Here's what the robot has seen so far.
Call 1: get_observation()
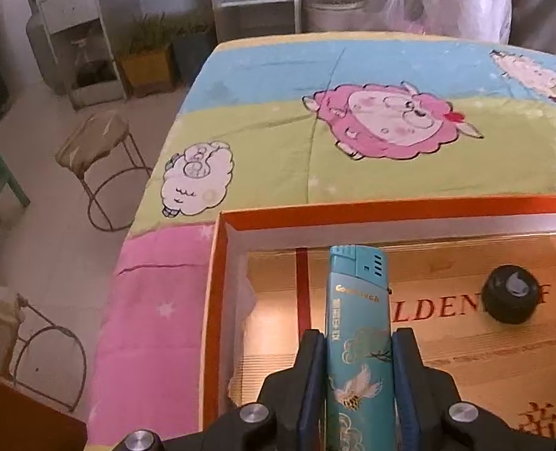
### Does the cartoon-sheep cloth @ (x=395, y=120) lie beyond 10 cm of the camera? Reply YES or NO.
YES

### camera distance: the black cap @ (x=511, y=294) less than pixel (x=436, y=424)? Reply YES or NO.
NO

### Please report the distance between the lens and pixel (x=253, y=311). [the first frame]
I'd estimate 18.2 cm.

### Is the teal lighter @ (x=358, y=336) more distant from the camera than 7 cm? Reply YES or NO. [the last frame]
YES

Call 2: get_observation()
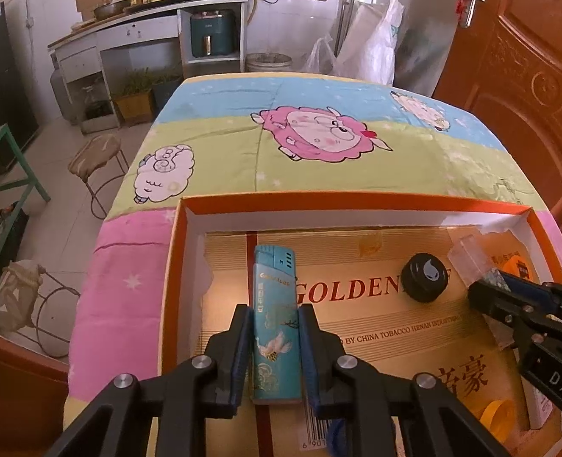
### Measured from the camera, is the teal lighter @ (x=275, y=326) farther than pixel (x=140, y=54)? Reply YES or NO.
NO

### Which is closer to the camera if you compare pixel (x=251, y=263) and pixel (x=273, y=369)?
Pixel (x=273, y=369).

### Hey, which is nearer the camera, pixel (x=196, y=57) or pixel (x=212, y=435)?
That's pixel (x=212, y=435).

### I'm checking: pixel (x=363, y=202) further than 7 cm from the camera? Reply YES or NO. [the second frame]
YES

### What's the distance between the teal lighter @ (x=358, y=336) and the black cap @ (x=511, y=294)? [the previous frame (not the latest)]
I get 9.4 cm.

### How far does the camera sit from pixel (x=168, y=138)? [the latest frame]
It's roughly 22.4 cm from the lens.

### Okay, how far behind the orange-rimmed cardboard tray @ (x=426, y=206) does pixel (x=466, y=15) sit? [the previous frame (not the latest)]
83.9 cm farther.

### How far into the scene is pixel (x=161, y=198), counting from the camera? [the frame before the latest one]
I'd say 24.5 cm.

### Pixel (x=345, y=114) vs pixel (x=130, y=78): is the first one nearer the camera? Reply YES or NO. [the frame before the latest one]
YES

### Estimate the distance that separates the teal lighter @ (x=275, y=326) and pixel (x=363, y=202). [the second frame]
The distance is about 8.6 cm.

